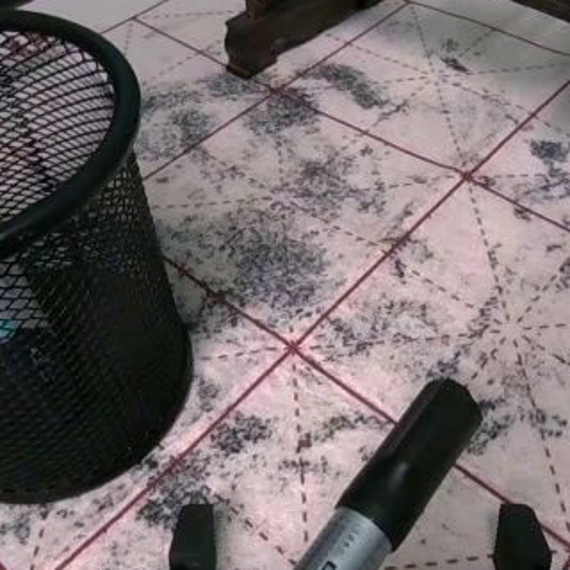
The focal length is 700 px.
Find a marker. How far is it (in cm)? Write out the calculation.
Location: (385, 485)
Endpoints: (324, 527), (378, 568)
Size in pixels = √((378 − 324)² + (568 − 527)²) = 68 px
True size ≈ 1.6 cm
Depth = focal length × true size ÷ size in pixels = 700 × 1.6 ÷ 68 = 16.5 cm
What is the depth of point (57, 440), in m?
0.174
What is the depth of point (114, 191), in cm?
14.4
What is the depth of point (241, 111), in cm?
29.8
